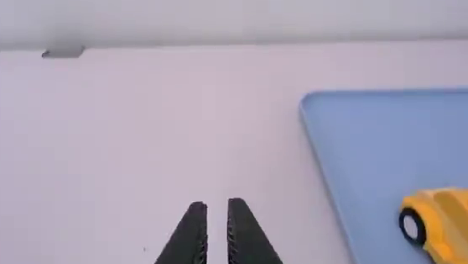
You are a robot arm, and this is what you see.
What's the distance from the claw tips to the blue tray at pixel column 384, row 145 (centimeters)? 31.9 centimeters.
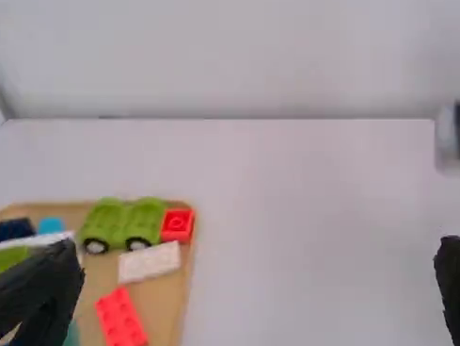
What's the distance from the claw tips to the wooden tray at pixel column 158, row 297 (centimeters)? 32.4 centimeters.
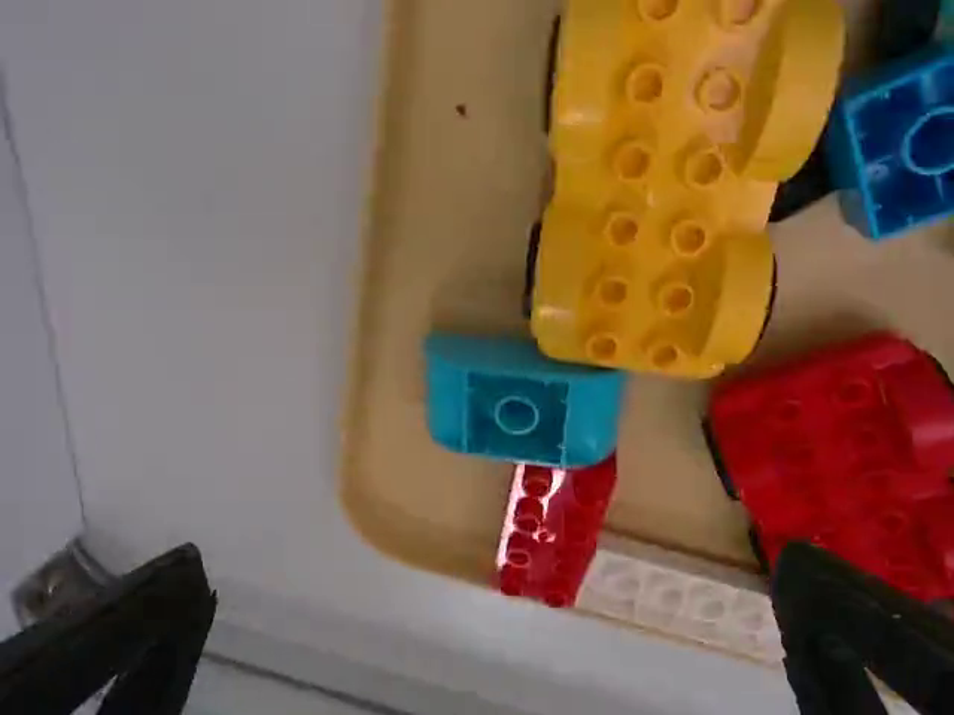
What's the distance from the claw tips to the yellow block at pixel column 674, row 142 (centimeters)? 10.4 centimeters.
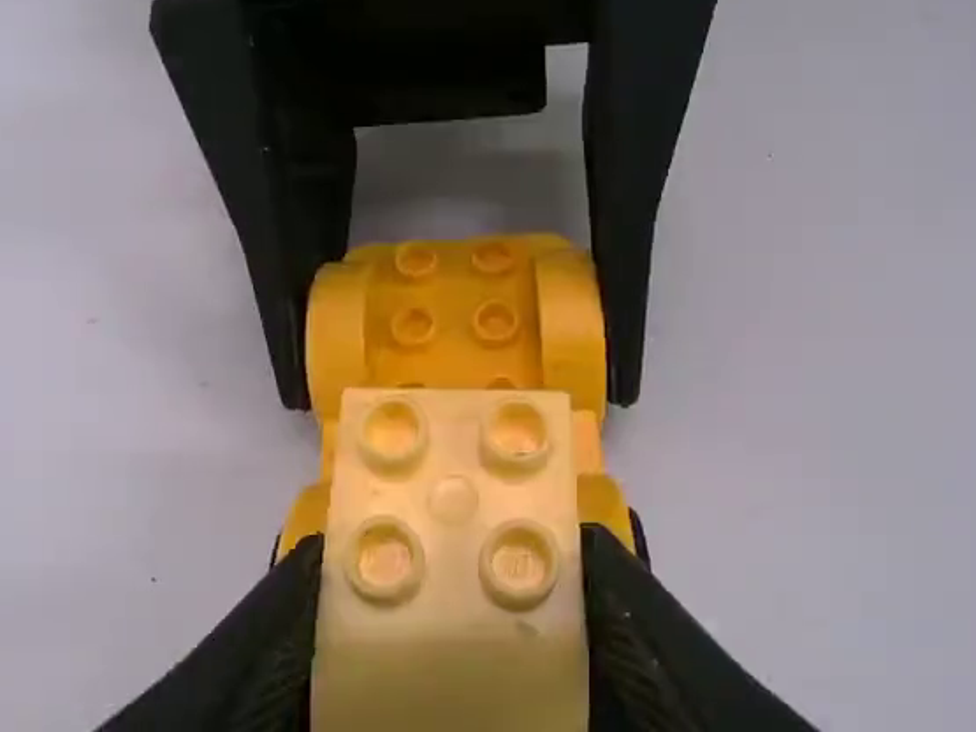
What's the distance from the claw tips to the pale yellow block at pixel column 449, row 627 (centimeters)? 1.3 centimeters.
